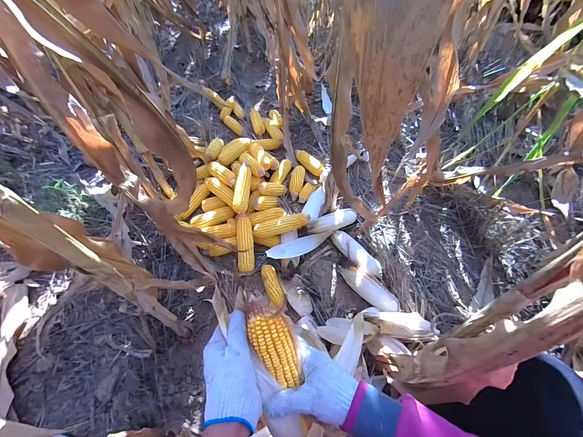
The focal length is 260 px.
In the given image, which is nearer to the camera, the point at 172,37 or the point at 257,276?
the point at 257,276

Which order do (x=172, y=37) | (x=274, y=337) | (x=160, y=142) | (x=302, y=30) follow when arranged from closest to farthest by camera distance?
1. (x=274, y=337)
2. (x=160, y=142)
3. (x=302, y=30)
4. (x=172, y=37)

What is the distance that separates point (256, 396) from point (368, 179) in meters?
0.934

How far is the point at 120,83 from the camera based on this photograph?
30.9cm

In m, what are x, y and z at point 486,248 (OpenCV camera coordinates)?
(0.671, 0.104, 0.903)

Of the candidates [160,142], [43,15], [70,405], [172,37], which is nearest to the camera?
[43,15]

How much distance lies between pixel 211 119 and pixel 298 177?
0.650 metres

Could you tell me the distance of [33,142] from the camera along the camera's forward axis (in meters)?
1.125

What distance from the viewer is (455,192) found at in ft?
3.219

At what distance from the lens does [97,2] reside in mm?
320

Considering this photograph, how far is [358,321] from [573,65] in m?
0.794

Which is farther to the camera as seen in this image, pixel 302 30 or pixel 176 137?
pixel 302 30

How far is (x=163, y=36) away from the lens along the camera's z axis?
1.900m

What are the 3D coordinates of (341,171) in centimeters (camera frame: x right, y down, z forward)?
(13.1, -12.3, 68.4)

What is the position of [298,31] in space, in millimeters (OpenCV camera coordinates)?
(26, -673, 944)

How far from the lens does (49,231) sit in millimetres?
351

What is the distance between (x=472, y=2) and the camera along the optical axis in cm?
142.6

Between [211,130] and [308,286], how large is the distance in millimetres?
928

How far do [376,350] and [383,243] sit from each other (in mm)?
359

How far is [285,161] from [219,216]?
1.250ft

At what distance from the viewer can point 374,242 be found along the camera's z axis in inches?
36.19

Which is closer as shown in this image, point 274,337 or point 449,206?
point 274,337

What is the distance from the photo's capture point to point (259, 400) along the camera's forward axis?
0.314 metres
